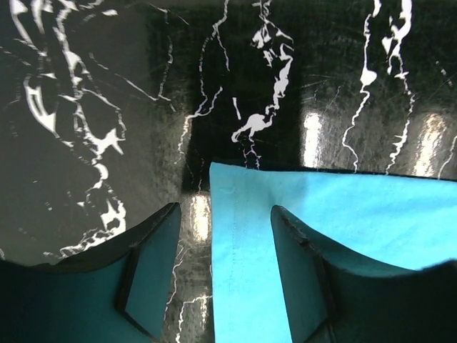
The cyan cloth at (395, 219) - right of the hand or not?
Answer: Yes.
